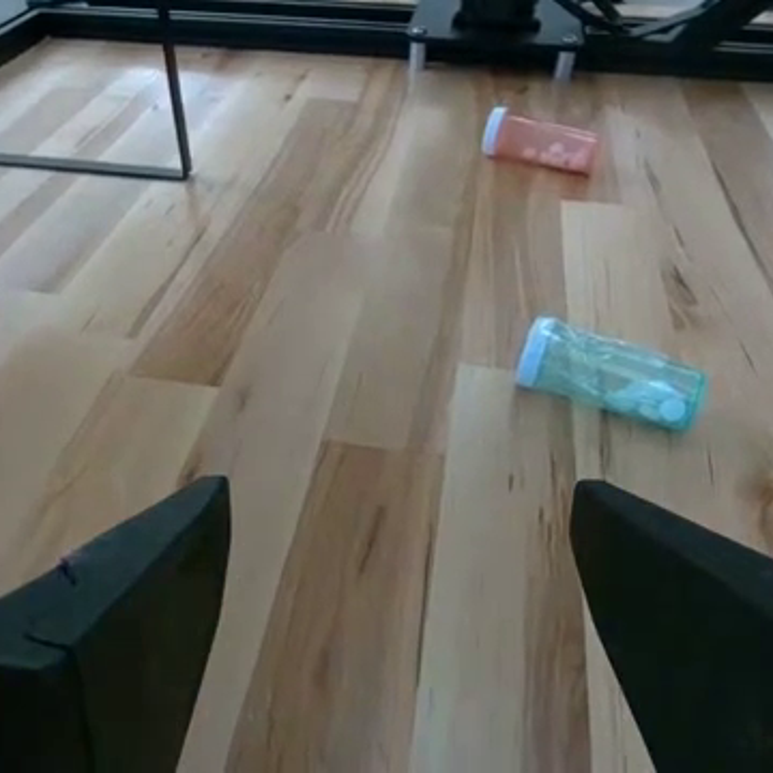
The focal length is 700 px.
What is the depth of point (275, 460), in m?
0.238
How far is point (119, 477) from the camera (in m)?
0.232
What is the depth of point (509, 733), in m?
0.174
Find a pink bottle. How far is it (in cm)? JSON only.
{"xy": [555, 147], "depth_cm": 38.7}
